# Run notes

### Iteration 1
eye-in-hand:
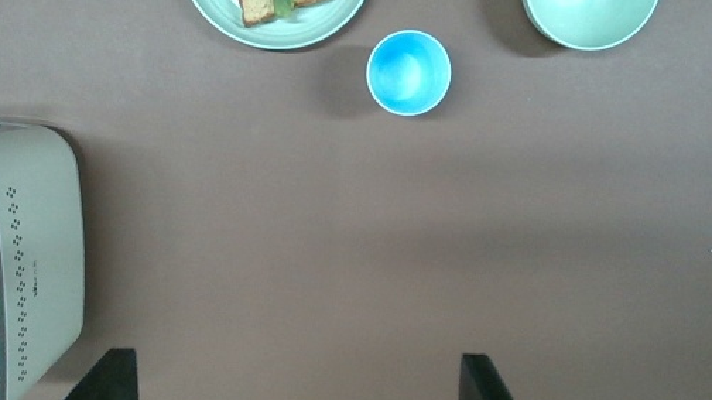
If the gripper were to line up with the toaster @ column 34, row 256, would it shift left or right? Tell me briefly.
That's left.

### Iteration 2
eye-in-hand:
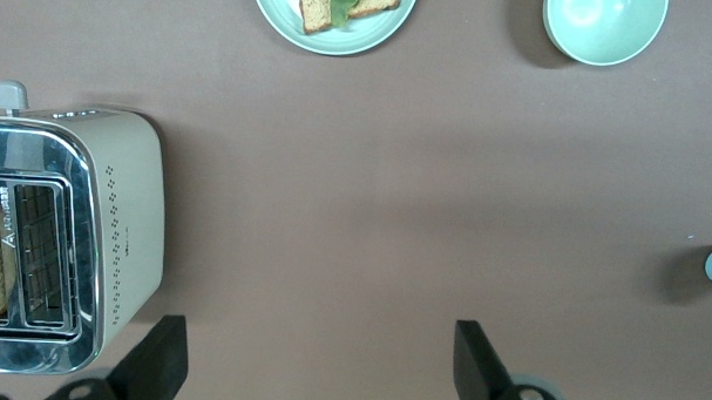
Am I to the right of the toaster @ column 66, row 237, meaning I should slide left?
yes
